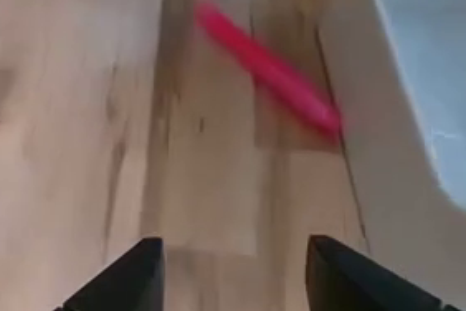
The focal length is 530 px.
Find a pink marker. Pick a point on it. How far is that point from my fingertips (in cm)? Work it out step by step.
Where the fingertips would meet: pixel (242, 257), depth ≈ 10.9 cm
Pink marker: pixel (273, 73), depth ≈ 23.7 cm
Forward = object depth - fingertip depth = 23.7 - 10.9 = 12.8 cm
Right of the fingertips ≈ 2.6 cm
Down from the fingertips ≈ -6.0 cm
Distance = √(forward² + right² + down²) = √(12.8² + 2.6² + (-6.0)²) = 14.4 cm
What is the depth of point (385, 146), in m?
0.19
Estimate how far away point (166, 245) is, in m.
0.19
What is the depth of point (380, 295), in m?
0.08
